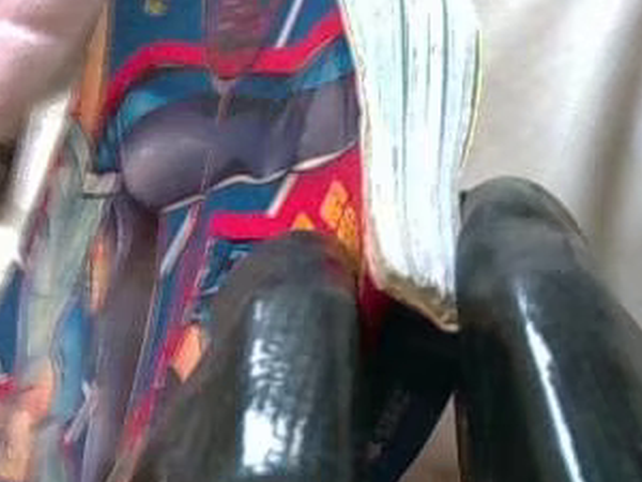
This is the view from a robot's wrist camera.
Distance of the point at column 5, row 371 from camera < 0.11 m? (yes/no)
No.
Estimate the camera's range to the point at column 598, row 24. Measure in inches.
8.6 in.
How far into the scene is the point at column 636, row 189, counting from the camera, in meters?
0.189 m.
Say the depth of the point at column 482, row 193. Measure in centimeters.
8.8 cm.
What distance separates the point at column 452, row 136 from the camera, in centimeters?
8.8 cm.
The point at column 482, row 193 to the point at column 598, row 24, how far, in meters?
0.151 m.
